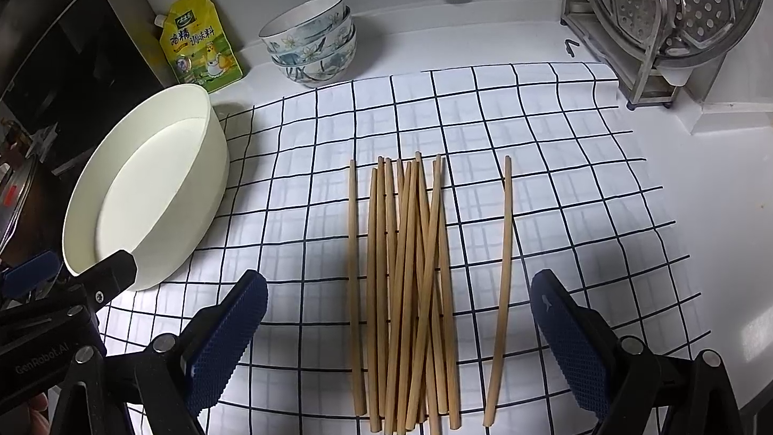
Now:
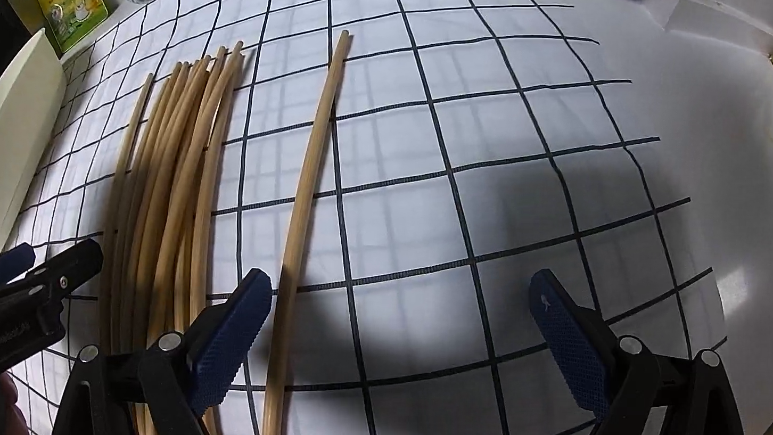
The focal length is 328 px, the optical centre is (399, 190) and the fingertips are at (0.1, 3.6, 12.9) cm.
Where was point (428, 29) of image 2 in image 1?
[552, 156]
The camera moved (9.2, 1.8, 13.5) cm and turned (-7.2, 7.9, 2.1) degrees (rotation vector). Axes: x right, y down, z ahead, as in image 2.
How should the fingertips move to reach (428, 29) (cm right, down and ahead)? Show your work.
In image 1: (552, 156)
Lens distortion: too large to triangulate
Depth by eye ≈ 17.7 cm
Right of the camera ≈ 1.7 cm
Down from the camera ≈ -9.6 cm
Offset = (right, down, depth) - fingertips = (1.7, -9.6, 17.7) - (0.1, 3.6, 12.9) = (1.6, -13.2, 4.8) cm
Is that point where the fingertips would close? no
